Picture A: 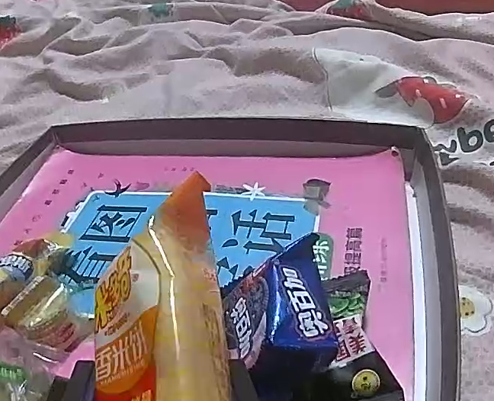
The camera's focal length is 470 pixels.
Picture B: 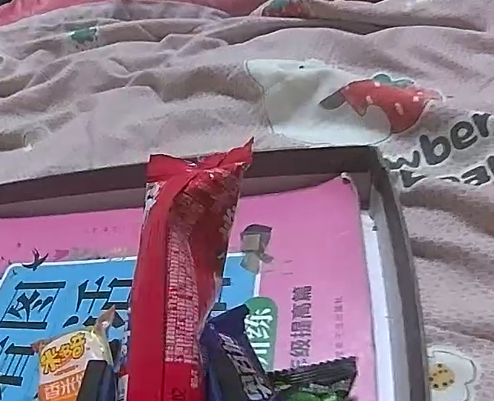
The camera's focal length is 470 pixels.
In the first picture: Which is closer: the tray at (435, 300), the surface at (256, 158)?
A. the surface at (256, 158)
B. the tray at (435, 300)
B. the tray at (435, 300)

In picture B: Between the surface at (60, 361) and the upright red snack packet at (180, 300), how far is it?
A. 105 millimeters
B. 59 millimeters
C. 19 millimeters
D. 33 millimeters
A. 105 millimeters

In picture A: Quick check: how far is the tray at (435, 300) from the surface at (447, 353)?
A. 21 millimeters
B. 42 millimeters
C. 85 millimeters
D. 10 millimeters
B. 42 millimeters

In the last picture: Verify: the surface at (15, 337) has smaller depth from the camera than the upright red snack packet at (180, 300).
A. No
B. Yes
A. No

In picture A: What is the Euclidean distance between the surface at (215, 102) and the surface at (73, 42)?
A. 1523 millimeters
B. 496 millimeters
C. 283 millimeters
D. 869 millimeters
C. 283 millimeters

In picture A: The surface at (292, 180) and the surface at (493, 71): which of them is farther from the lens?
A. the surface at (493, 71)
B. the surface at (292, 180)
A. the surface at (493, 71)

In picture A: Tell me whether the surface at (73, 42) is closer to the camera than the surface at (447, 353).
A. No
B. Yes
A. No

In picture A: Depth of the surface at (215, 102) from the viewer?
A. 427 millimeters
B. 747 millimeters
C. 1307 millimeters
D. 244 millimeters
A. 427 millimeters

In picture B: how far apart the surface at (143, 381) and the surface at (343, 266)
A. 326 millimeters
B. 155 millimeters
B. 155 millimeters

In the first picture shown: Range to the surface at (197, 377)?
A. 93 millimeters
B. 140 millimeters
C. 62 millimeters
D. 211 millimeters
A. 93 millimeters

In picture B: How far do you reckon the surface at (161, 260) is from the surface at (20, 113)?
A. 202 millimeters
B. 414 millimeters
B. 414 millimeters

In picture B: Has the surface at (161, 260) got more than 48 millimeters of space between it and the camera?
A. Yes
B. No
A. Yes

